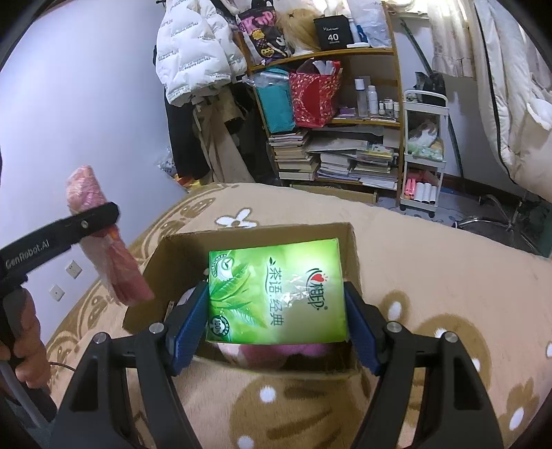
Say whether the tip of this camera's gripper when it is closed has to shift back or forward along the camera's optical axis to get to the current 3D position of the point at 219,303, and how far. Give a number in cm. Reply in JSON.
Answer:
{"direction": "back", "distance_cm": 2.6}

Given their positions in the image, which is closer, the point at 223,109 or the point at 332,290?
the point at 332,290

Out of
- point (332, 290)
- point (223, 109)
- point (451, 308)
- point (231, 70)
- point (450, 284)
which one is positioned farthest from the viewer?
point (223, 109)

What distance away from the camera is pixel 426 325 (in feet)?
0.644

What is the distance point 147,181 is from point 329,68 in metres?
1.152

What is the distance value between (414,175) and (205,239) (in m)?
1.042

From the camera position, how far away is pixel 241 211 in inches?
18.45

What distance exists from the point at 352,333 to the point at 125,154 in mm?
1347

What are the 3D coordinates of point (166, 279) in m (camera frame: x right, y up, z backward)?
(-0.151, -0.070, -0.261)

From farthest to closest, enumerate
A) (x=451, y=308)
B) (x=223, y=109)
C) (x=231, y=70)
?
(x=223, y=109) > (x=231, y=70) > (x=451, y=308)

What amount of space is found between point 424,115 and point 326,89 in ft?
1.635

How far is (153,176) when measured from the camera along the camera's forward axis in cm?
113.5

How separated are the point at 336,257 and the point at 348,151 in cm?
98.1

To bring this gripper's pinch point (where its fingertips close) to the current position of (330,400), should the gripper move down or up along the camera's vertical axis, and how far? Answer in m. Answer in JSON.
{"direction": "down", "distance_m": 0.154}

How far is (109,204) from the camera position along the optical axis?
0.131 metres

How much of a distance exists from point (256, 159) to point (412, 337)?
125.7 cm

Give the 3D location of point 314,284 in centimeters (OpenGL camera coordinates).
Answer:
(1.8, -2.6, -9.6)

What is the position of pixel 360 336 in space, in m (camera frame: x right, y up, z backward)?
(0.035, -0.044, -0.075)

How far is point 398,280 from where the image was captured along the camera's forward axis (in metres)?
0.258

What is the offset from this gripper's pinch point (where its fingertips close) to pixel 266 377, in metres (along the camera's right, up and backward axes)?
(-0.013, -0.142, -0.082)

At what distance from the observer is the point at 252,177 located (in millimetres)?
1202

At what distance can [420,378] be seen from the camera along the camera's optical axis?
153mm

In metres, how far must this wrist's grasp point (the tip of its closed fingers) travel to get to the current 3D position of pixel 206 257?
0.186

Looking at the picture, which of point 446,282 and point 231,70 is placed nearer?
point 446,282

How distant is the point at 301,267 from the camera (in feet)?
0.331

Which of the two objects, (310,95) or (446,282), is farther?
(310,95)

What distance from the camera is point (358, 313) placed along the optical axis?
0.081m
